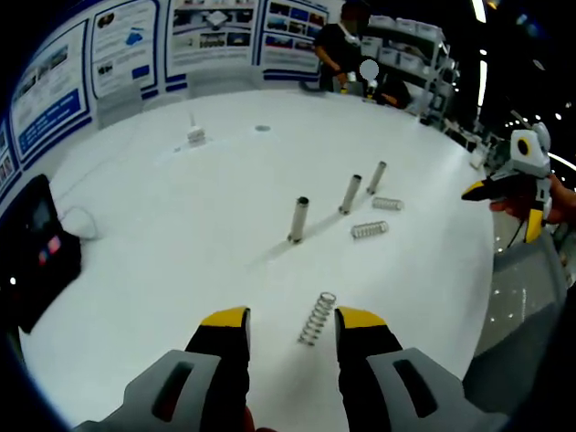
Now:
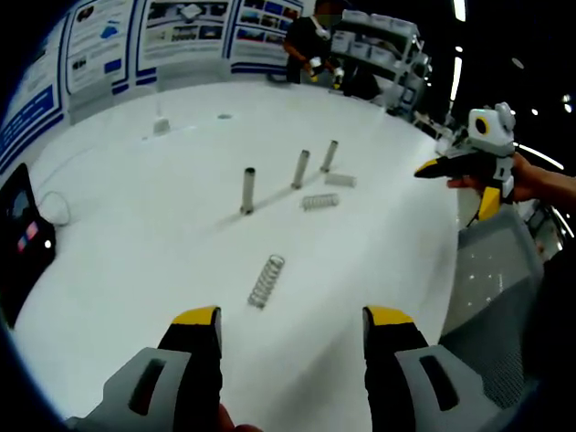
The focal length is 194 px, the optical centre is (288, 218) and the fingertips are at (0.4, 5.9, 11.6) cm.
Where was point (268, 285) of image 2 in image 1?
[319, 323]
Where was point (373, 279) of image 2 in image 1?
[418, 310]
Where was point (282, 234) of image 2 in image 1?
[332, 267]
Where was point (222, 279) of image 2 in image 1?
[271, 315]
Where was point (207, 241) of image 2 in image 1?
[254, 273]
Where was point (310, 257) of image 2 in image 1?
[360, 292]
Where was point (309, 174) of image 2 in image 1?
[358, 198]
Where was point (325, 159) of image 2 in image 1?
[372, 180]
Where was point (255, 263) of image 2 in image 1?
[305, 299]
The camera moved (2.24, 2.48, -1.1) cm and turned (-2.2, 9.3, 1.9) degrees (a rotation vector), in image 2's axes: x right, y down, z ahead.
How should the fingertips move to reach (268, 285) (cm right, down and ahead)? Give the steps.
Match in image 1: (319, 323)
Lens distortion: too large to triangulate
Depth by eye ≈ 16.7 cm
Right of the camera ≈ -1.8 cm
Down from the camera ≈ 6.1 cm
From the fingertips = (right, down, depth) − fingertips = (-1.8, 6.1, 16.7) − (0.4, 5.9, 11.6) = (-2.2, 0.2, 5.1) cm
Between the fingers? no
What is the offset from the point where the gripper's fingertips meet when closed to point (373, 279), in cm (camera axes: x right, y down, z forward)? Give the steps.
Match in image 1: (418, 310)
Lens distortion: too large to triangulate
Depth by eye ≈ 19.3 cm
Right of the camera ≈ 9.4 cm
Down from the camera ≈ 6.9 cm
From the fingertips = (right, down, depth) − fingertips = (9.4, 6.9, 19.3) − (0.4, 5.9, 11.6) = (9.0, 1.0, 7.7) cm
Between the fingers? no
